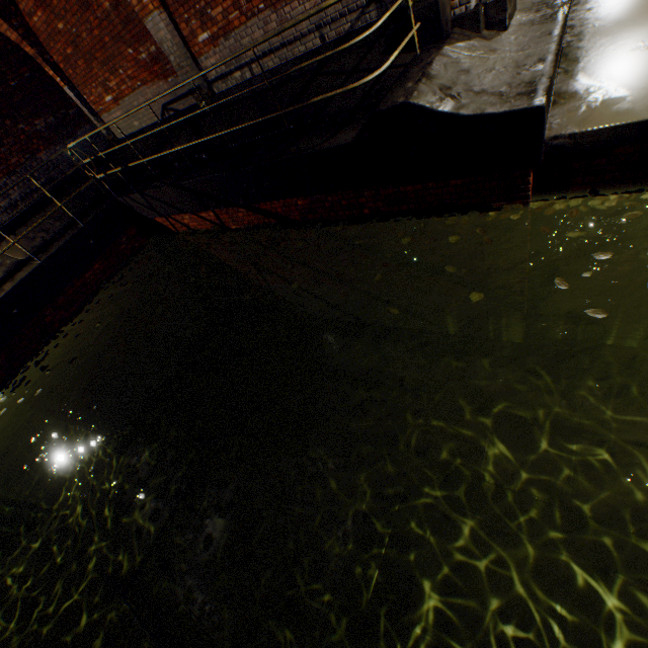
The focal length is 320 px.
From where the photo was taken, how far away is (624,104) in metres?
3.19

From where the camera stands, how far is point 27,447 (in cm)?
1201

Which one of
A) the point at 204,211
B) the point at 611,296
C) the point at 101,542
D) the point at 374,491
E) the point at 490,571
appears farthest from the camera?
the point at 101,542

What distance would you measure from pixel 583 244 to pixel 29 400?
10856 mm

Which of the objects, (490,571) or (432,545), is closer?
(490,571)

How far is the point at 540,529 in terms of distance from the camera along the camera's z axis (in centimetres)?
510

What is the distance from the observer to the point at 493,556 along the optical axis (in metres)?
5.23

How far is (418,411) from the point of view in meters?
6.82

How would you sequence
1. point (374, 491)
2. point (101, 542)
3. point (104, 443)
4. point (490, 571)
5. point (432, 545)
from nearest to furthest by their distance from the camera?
point (490, 571) < point (432, 545) < point (374, 491) < point (101, 542) < point (104, 443)

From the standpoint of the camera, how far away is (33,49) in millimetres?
8094

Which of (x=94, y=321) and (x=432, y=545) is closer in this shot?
(x=432, y=545)

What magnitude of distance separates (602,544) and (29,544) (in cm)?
1321

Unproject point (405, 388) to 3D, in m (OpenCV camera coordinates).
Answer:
(1.78, 1.41, 7.09)

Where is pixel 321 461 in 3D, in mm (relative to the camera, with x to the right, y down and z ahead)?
(-57, 3110, 7344)

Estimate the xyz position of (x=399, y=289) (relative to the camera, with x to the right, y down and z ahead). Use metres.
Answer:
(1.48, -0.68, 6.34)

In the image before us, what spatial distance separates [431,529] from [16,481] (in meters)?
13.6

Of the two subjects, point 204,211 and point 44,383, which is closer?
point 204,211

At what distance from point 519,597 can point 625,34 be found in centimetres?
736

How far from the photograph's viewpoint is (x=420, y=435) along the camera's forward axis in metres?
6.57

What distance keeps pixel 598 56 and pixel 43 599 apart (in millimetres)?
14045

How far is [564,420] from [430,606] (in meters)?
3.74

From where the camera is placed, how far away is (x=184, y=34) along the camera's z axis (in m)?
6.45

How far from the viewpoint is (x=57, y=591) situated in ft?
25.2
